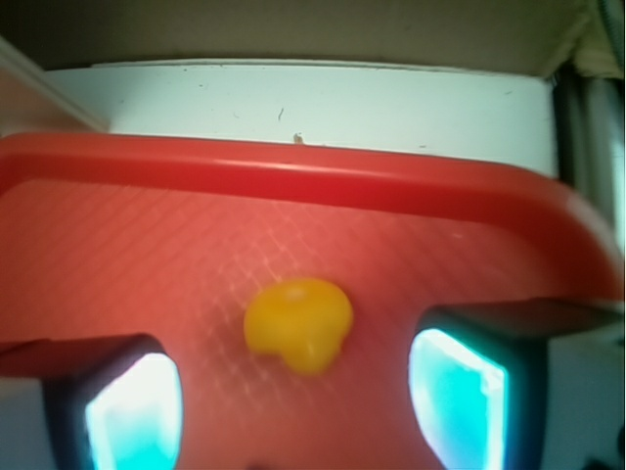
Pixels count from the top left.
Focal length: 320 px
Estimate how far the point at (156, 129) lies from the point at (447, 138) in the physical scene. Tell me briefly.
Roughly 135mm.
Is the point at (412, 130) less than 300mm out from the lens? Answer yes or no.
Yes
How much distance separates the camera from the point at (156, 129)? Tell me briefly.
About 154mm.
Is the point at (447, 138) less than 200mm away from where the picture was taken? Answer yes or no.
Yes
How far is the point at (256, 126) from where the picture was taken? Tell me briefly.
Somewhere near 149mm.
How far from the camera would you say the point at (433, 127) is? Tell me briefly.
139mm or so.
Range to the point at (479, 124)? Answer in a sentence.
The point at (479, 124) sits about 137mm away.
